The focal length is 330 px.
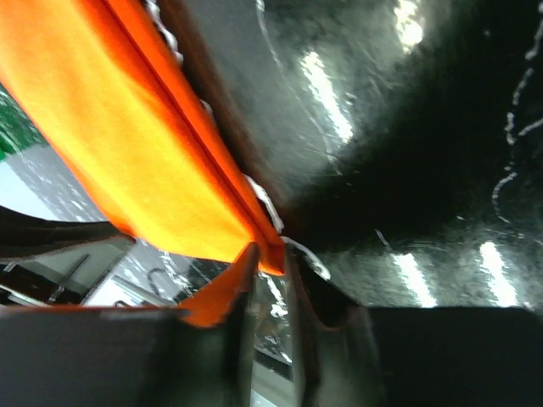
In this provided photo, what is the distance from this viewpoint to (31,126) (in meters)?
0.315

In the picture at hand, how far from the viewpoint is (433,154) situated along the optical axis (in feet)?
0.257

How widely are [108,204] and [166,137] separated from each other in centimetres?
14.1

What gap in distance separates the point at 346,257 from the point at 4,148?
24.86 inches

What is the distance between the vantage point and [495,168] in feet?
0.234

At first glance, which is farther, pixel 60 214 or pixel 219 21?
pixel 60 214

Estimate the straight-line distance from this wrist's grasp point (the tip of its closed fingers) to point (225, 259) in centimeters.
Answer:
4.0

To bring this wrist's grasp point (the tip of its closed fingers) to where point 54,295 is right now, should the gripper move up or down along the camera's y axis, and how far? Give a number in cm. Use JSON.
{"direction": "down", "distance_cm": 5.3}

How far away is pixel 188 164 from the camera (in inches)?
5.29

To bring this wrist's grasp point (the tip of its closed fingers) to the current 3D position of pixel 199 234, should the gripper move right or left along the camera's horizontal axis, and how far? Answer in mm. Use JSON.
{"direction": "left", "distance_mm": 38}

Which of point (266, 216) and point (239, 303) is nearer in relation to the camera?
point (239, 303)

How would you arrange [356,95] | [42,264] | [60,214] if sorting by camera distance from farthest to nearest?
[60,214]
[42,264]
[356,95]

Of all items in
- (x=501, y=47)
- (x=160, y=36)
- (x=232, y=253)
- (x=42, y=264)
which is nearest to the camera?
(x=501, y=47)

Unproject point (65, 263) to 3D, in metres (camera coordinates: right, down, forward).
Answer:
(-0.171, 0.046, 0.268)

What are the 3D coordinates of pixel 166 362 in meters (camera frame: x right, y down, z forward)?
(-0.011, 0.016, 0.035)

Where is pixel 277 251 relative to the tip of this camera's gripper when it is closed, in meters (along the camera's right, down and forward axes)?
(0.003, 0.000, 0.000)

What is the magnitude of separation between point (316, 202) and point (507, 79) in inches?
2.68

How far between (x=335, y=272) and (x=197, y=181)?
0.070 meters

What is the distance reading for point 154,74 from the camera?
0.384ft

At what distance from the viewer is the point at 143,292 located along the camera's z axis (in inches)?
22.61

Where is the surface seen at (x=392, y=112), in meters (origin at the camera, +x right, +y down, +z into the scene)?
(0.028, -0.022, 0.078)

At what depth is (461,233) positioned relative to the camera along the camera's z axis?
0.287 feet

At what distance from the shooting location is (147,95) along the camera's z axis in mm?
120

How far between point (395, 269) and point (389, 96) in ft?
0.203

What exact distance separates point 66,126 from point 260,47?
155 mm

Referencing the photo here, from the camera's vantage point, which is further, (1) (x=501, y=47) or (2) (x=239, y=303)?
(2) (x=239, y=303)

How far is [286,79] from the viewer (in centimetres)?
9.2
